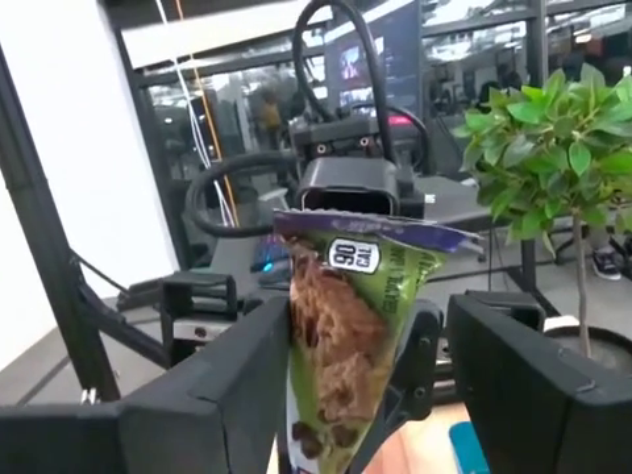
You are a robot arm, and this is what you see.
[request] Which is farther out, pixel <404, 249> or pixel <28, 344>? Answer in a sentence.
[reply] Comparing how far pixel <404, 249> and pixel <28, 344> are from the camera, the farther is pixel <28, 344>.
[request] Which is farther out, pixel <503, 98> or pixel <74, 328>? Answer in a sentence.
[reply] Comparing how far pixel <503, 98> and pixel <74, 328> are from the camera, the farther is pixel <74, 328>.
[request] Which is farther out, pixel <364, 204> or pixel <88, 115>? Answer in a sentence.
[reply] Comparing how far pixel <364, 204> and pixel <88, 115> are from the camera, the farther is pixel <88, 115>.
